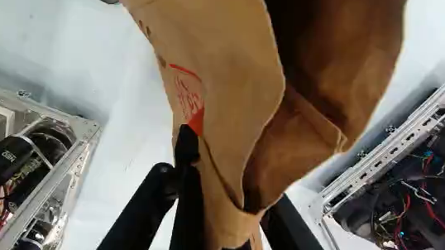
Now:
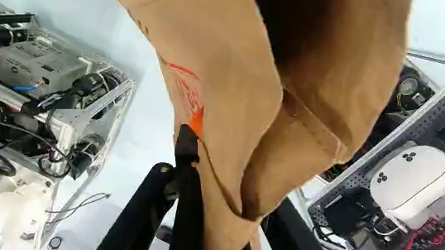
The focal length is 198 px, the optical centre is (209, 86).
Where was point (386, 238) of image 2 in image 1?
out of view
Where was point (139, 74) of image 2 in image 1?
[101, 116]
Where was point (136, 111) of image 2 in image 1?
[104, 164]
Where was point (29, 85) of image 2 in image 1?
out of view
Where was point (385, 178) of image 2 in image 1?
out of view
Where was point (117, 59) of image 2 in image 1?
[64, 95]
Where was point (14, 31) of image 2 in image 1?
out of view
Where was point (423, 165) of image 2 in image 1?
out of view
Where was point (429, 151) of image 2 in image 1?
out of view
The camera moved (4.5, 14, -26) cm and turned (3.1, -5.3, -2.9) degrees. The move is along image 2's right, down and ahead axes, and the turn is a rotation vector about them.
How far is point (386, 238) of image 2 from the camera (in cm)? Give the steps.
Same point in image 1: out of view, so can't triangulate
Estimated depth ~ 45.2 cm
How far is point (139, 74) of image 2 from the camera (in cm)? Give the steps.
Same point in image 1: (101, 116)
Lens distortion: small
Without the rotation = (101, 116) rotated by (-3.1, 5.3, 2.9) degrees = (121, 121)
Disparity in y = 121 - 74 = 47 px
Pixels from centre = 121 - 86 = 35 px
Depth = (focal length * move down - pixels from centre * move ahead) / disparity = (198 * 14 - 35 * (-26)) / 47 = (2772 - (-910)) / 47 = 3682 / 47 = 78.3 cm
